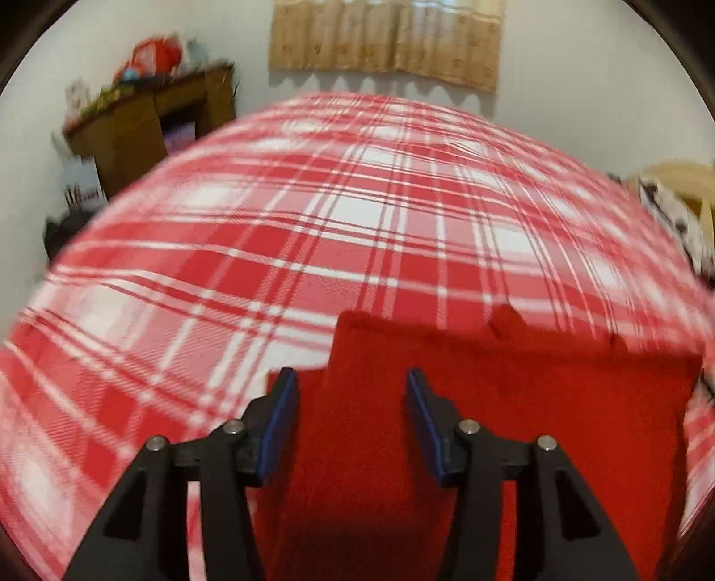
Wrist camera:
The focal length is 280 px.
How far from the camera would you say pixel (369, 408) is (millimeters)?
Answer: 116
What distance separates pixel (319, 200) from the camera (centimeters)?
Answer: 25.6
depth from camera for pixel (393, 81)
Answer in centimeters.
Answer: 129.0
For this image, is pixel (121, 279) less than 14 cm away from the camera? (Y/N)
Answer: N.
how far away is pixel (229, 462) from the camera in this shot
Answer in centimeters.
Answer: 6.1
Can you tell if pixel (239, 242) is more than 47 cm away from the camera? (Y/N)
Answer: N.
